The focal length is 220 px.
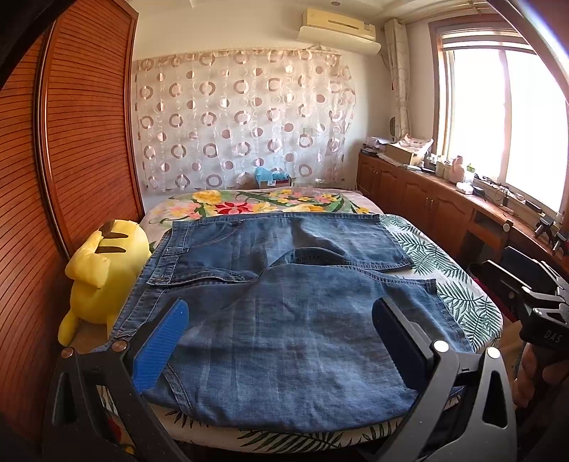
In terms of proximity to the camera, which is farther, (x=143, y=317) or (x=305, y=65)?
(x=305, y=65)

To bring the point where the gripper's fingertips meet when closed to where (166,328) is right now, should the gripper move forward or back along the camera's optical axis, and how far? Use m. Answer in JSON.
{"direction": "back", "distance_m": 0.046}

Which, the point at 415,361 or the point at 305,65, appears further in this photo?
the point at 305,65

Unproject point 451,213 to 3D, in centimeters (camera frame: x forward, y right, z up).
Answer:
(111.8, 114.0, 17.7)

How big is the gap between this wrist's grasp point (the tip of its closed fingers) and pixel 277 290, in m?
0.129

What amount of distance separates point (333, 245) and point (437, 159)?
1828 millimetres

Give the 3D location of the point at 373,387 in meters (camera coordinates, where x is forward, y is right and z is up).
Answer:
(0.175, 0.098, -0.154)

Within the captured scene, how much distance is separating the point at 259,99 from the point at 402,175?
1.414 m

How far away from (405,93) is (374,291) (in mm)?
2228

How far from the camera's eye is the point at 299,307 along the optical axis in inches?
9.77

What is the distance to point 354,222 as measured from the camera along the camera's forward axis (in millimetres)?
520

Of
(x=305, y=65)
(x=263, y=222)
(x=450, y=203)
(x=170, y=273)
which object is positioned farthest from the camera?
(x=305, y=65)

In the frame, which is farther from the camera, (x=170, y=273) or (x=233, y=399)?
(x=170, y=273)

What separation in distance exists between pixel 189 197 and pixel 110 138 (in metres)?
0.623

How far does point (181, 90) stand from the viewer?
1507 millimetres

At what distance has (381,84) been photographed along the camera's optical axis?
68.66 inches

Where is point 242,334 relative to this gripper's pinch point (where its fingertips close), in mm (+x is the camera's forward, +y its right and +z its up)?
(89, -39, -67)

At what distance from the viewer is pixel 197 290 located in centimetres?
28.5

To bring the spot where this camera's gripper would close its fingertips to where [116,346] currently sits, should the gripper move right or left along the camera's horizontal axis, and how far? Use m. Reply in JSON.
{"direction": "left", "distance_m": 0.063}

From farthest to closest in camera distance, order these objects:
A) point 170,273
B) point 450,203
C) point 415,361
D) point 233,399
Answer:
1. point 450,203
2. point 170,273
3. point 233,399
4. point 415,361

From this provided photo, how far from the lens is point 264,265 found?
0.353 metres

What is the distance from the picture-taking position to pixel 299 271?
11.13 inches

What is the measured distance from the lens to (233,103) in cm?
167.6

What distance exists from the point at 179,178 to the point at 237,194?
36.55 inches

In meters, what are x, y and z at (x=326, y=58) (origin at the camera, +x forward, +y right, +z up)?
(1.558, 0.458, 1.752)

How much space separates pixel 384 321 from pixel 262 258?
11.51 inches

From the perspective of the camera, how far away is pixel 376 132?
2.023 metres
